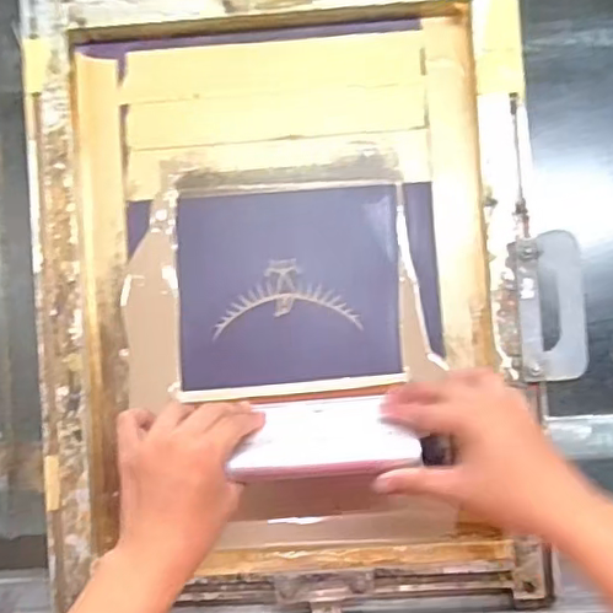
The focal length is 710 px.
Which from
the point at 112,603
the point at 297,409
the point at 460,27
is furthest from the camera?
the point at 460,27

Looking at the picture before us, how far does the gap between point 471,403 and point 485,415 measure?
1.8cm

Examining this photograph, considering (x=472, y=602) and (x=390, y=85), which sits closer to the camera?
(x=472, y=602)

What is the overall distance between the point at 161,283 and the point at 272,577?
0.272 metres

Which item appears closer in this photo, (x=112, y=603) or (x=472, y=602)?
(x=112, y=603)

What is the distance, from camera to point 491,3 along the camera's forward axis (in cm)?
62.6

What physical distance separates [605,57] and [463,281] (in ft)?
0.745

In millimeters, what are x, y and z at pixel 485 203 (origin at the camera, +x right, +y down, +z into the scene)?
(149, -82, 611)

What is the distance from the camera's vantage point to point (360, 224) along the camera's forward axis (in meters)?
0.637

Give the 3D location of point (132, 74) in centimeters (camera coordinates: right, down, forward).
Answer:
(-15.5, -20.1, 65.4)

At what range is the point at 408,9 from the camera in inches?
25.24

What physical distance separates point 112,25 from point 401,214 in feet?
0.969

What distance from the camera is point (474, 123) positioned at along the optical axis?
62.4cm

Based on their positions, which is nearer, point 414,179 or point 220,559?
point 220,559

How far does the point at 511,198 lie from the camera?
608mm

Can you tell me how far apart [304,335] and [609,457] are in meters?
0.282

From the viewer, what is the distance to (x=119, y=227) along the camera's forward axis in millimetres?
639

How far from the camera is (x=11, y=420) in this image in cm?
61.6

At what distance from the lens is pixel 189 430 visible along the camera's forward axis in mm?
497

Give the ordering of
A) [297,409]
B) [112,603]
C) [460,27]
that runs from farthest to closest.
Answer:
[460,27], [297,409], [112,603]

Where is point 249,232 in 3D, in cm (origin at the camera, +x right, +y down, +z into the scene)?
(-5.0, -6.2, 64.0)

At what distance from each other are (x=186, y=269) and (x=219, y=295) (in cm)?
3.7

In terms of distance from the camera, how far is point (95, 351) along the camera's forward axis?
2.049ft
